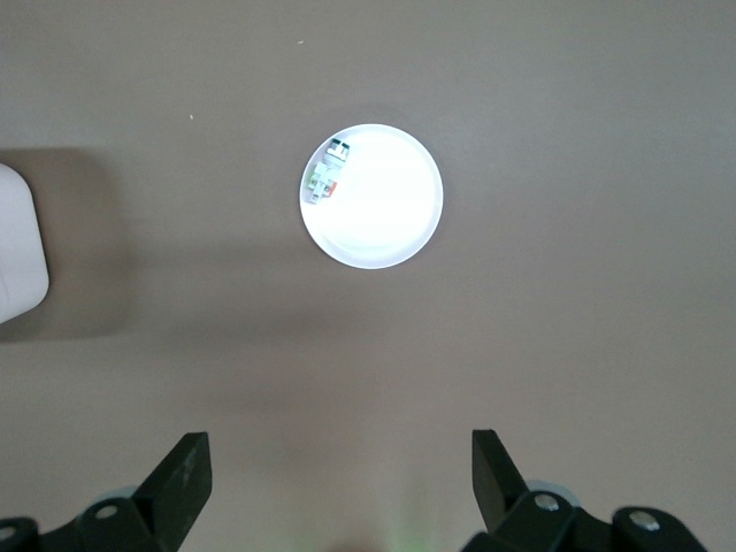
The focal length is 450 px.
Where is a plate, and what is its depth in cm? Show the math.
Pixel: (380, 217)
Edges: (371, 124), (371, 268)
Apparent size = 268 − 124 = 144 px
Real size ≈ 18.4 cm
Distance from the camera = focal length × real size / apparent size = 450 × 18.4 / 144 = 57.5 cm
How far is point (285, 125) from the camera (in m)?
0.57
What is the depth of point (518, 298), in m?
0.62
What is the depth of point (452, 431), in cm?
65.9
